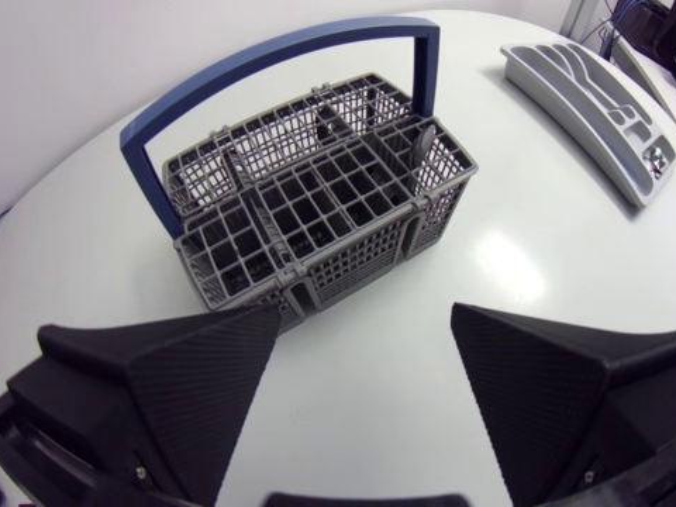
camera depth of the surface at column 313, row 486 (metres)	0.230
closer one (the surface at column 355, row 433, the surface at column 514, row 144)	surface at column 355, row 433
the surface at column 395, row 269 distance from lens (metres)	0.315
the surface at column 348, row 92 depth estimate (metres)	0.269
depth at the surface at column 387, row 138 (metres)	0.232
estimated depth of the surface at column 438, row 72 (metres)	0.455
